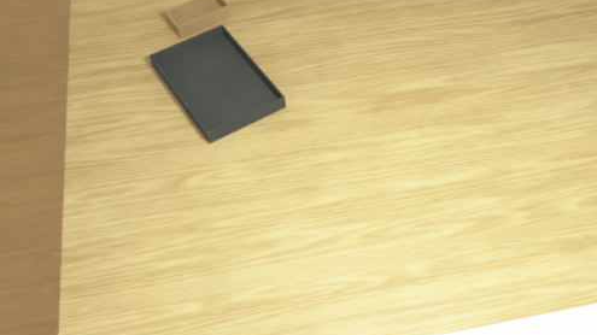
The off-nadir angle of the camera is 39 degrees.
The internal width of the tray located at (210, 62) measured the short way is 0.10 m.
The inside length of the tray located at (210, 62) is 0.16 m.
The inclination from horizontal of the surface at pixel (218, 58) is 0 degrees.
